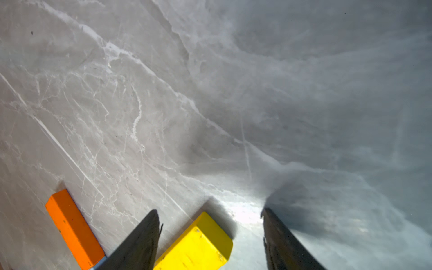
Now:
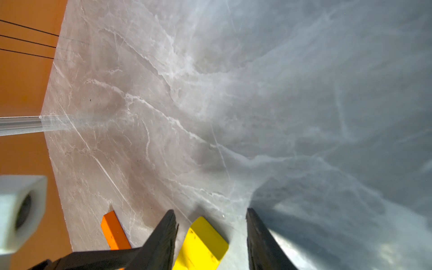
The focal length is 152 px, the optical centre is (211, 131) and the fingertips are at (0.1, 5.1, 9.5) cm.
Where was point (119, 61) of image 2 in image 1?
out of view
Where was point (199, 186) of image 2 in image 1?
[208, 181]
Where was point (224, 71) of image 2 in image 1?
[277, 57]
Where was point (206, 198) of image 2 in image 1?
[214, 194]
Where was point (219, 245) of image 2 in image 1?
[225, 243]
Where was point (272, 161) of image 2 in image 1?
[307, 170]
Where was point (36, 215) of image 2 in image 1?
out of view
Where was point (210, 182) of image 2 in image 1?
[223, 178]
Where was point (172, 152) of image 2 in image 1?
[176, 137]
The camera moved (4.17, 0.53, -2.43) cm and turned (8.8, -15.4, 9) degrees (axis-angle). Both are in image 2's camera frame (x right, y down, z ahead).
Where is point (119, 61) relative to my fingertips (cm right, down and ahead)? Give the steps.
In image 1: out of view, so can't triangulate
Depth by eye ≈ 17.1 cm
Right of the camera ≈ -10.4 cm
Down from the camera ≈ -7.4 cm
From the fingertips = (right, down, depth) − fingertips = (-10.4, -7.4, 17.1) − (0.1, 5.1, 9.5) = (-10.5, -12.5, 7.6) cm
Between the fingers? no
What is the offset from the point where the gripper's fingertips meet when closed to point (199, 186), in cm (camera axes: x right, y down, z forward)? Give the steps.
In image 1: (208, 181)
Lens distortion: small
Without the rotation = (208, 181) rotated by (-8.8, 15.4, -9) degrees = (262, 208)
Shift in x = 262 − 199 = 63 px
Pixels from centre = 262 − 211 = 51 px
Depth = (focal length × move right − pixels from centre × move ahead) ÷ shift = (152 × 4.17 − 51 × (-2.43)) ÷ 63 = (633.84 − (-123.93)) ÷ 63 = 757.77 ÷ 63 = 12.0 cm
Right of the camera ≈ -0.9 cm
Down from the camera ≈ 4.0 cm
From the fingertips = (right, down, depth) − fingertips = (-0.9, 4.0, 12.0) − (0.1, 5.1, 9.5) = (-1.0, -1.1, 2.5) cm
Between the fingers? no
